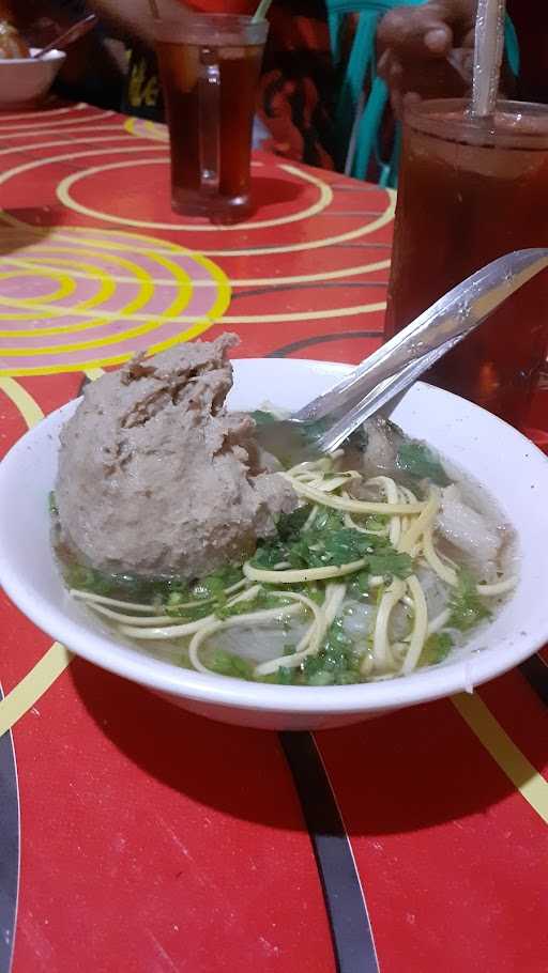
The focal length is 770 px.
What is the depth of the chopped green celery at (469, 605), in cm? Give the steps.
Edges: (457, 574), (487, 619)
True size: about 1.8 cm
Apparent size = sqrt((487 - 457)^2 + (619 - 574)^2) = 54 px
Depth = focal length * true size / apparent size = 770 * 1.8 / 54 = 25.7 cm
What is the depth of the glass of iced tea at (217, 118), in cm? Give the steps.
Edges: (213, 15), (194, 217)
True size: about 14.8 cm
Apparent size = sqrt((213 - 194)^2 + (217 - 15)^2) = 203 px
Depth = focal length * true size / apparent size = 770 * 14.8 / 203 = 56.1 cm
